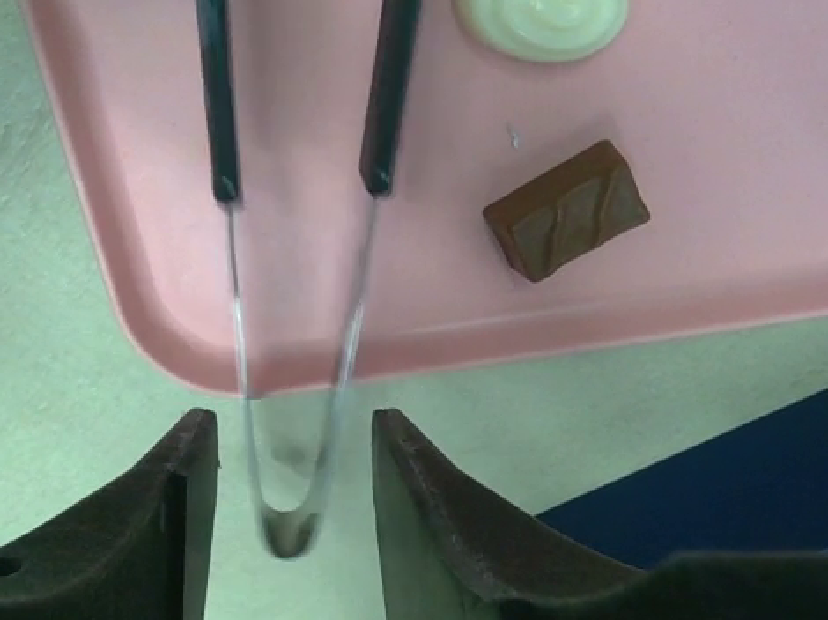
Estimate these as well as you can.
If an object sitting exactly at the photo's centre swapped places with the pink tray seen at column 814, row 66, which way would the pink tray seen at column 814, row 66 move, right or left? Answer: left
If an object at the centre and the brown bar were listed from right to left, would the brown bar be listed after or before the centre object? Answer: before
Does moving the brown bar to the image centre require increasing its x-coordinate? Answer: no
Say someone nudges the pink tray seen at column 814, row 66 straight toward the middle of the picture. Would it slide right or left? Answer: left
